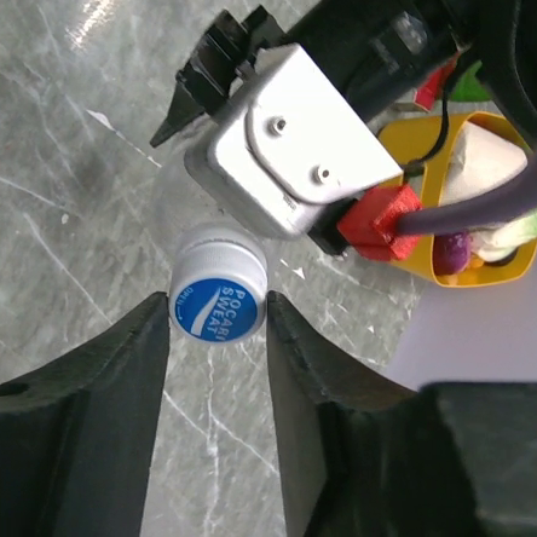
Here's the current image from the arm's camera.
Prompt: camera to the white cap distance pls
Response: ~0.136 metres

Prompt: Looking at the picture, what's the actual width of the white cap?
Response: ~0.028 metres

